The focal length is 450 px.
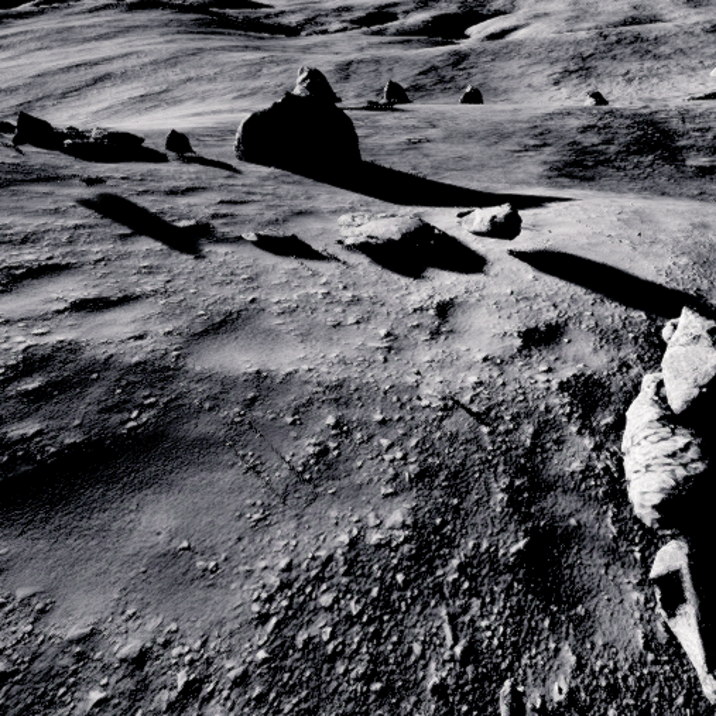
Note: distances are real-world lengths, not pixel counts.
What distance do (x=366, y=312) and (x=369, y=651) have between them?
307 cm

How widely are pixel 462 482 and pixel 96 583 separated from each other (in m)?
2.07

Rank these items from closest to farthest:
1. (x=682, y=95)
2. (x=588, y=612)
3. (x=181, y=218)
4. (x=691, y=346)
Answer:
(x=588, y=612), (x=691, y=346), (x=181, y=218), (x=682, y=95)

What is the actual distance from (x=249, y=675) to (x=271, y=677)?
0.10 m

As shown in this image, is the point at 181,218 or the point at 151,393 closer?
the point at 151,393

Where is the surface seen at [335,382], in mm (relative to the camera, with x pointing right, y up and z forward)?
(-171, -178, 3603)

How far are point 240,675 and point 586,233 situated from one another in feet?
23.7

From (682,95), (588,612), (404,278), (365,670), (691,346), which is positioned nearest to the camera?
(365,670)

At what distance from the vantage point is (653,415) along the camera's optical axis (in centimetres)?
259

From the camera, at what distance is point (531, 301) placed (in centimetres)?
491

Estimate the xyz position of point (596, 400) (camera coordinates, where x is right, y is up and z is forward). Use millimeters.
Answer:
(1880, -326, 3489)

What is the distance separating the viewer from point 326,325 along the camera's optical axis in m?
4.36

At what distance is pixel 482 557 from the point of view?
8.46ft

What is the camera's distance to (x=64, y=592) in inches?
92.9

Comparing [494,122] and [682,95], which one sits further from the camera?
[682,95]

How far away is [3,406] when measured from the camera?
3158 millimetres

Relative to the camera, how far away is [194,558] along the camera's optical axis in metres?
2.51

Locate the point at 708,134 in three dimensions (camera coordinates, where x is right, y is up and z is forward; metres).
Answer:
(16.25, 10.35, 19.43)

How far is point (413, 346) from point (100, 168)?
308 inches

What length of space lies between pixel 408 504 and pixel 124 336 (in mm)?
2670

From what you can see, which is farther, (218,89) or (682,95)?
(218,89)

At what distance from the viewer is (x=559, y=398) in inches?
138

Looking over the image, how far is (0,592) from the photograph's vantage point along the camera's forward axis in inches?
92.3
